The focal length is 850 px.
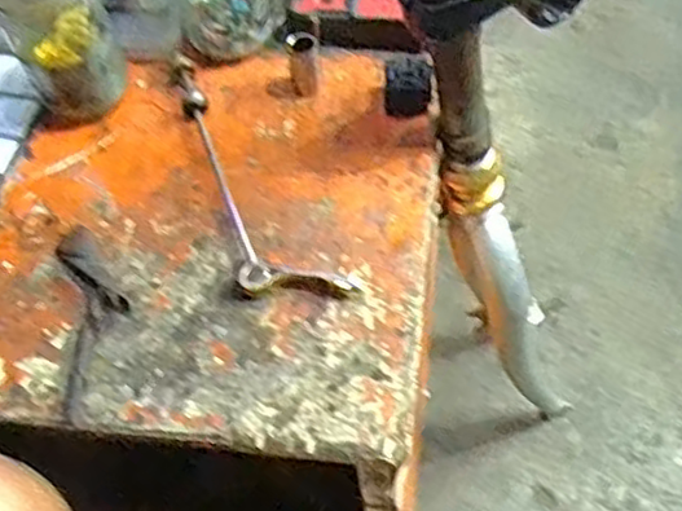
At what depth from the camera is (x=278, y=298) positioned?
0.487 meters

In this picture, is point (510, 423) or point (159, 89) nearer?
point (159, 89)

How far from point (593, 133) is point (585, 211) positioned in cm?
12.7

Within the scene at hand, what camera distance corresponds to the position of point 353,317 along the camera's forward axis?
0.478 metres

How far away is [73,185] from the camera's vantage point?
1.755 ft

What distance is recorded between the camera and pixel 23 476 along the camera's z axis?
450 millimetres

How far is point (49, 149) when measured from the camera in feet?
1.801

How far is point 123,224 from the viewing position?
52.5cm

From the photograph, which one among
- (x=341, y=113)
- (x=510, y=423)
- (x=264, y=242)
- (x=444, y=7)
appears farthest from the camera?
(x=510, y=423)

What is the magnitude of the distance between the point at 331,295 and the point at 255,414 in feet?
0.259

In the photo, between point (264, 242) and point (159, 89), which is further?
point (159, 89)

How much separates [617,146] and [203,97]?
71.2 centimetres

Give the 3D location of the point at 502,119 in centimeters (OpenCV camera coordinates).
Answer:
(21.9, -18.4, 113.8)

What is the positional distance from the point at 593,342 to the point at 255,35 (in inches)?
22.75

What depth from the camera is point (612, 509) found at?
0.872 m

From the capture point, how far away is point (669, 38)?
3.879 feet

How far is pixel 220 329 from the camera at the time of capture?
1.578 feet

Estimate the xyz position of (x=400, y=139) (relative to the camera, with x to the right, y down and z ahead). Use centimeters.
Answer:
(3.9, -7.5, 54.3)

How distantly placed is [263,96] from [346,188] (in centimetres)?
9.4

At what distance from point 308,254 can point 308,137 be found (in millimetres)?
91

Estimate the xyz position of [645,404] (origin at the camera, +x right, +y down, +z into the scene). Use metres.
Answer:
(0.331, 0.162, 0.921)

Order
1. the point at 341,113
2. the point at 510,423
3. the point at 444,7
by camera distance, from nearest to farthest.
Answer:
the point at 444,7, the point at 341,113, the point at 510,423

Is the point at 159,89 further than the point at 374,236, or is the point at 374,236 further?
the point at 159,89
